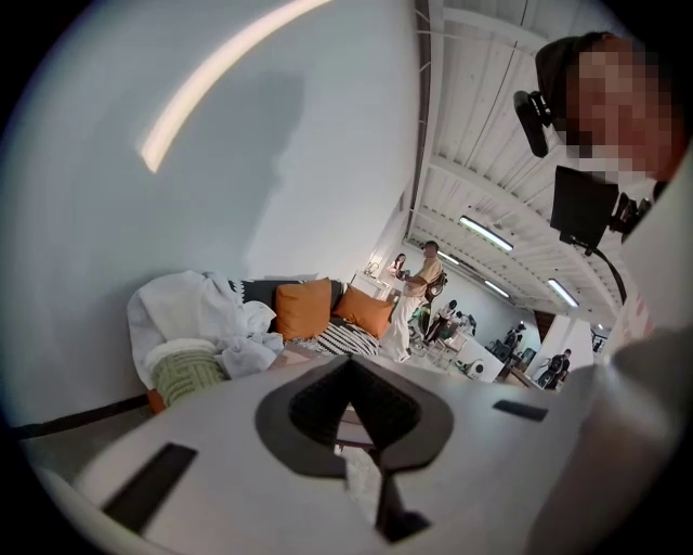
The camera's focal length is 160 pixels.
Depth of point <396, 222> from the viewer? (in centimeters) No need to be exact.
It's about 366 centimeters away.
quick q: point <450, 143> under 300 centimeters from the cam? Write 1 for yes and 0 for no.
1
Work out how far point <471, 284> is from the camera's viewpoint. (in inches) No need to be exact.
Close to 173 inches.
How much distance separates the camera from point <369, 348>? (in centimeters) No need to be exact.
Depth: 115 centimeters.
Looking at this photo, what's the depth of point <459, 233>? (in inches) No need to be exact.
Approximately 131 inches.
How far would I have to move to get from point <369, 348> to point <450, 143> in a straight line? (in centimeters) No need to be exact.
Somewhere around 247 centimeters.
